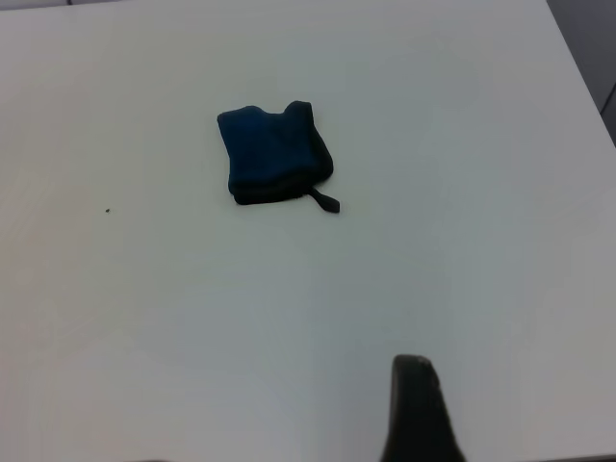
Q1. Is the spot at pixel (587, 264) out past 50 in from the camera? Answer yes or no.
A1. no

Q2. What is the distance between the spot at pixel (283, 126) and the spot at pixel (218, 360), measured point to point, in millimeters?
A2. 252 mm

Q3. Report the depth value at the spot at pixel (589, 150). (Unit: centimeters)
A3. 58.9 cm

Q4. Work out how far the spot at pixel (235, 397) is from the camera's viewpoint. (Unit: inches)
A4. 18.6 in

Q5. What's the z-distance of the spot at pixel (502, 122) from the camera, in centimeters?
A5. 61.3 cm

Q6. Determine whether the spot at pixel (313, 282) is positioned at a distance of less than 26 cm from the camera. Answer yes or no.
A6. no

